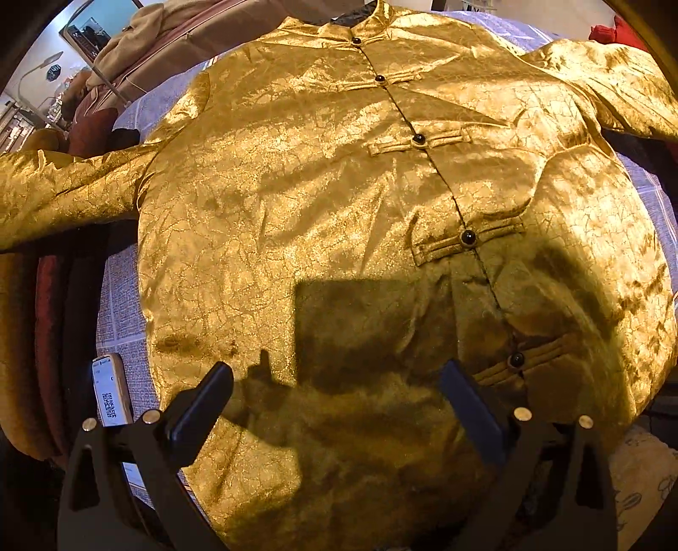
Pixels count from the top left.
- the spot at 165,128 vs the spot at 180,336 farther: The spot at 165,128.
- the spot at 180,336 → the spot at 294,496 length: 135 mm.
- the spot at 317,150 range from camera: 178 mm.
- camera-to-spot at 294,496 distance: 135 mm.
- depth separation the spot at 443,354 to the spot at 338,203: 24 mm.
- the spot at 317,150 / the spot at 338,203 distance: 51 mm.
